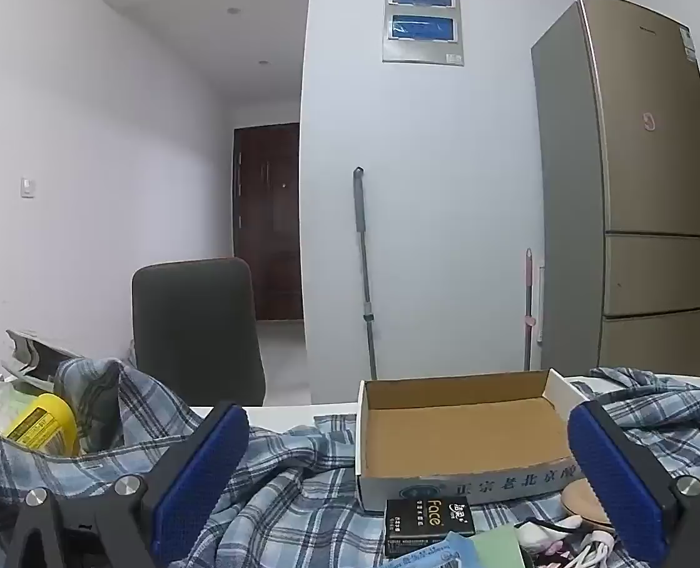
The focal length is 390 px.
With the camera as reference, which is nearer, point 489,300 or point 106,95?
point 489,300

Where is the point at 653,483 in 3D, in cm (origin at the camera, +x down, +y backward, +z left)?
(4.2, -5.2, -6.0)

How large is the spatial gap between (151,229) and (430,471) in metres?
2.699

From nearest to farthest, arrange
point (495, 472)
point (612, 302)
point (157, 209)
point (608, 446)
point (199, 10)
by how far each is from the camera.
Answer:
point (608, 446)
point (495, 472)
point (612, 302)
point (199, 10)
point (157, 209)

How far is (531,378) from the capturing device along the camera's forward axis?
43.5 cm

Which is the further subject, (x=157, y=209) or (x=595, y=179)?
(x=157, y=209)

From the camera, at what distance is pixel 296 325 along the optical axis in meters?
4.106

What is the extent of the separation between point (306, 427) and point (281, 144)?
156.17 inches

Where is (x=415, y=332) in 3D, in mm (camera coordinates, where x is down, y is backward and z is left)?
(188, -1476, -252)

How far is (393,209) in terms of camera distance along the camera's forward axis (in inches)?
56.27

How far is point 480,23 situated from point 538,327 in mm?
1341

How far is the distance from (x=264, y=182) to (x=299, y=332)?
1.644 meters

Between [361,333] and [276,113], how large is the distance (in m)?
3.302

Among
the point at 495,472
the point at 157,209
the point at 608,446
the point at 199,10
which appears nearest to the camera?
the point at 608,446

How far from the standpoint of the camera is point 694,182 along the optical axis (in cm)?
84.0

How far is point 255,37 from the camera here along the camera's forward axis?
2.424 m

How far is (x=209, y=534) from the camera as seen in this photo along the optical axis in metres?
0.215

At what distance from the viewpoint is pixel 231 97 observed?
3713mm

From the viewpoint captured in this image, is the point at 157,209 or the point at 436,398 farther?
the point at 157,209

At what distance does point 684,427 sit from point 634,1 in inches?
87.60

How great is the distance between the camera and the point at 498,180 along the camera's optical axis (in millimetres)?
1386

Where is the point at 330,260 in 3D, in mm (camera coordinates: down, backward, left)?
(-90, -1465, 74)

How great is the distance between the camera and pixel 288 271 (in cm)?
408.9
